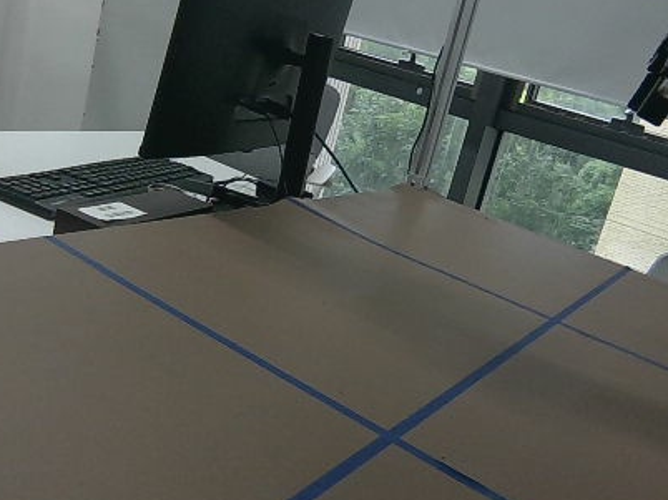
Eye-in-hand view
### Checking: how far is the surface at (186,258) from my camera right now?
0.787 metres

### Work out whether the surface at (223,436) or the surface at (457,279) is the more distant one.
The surface at (457,279)

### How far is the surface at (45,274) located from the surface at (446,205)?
0.787 metres

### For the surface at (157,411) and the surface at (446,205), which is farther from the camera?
The surface at (446,205)

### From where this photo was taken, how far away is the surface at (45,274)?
0.666 metres

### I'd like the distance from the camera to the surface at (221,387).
0.568 metres

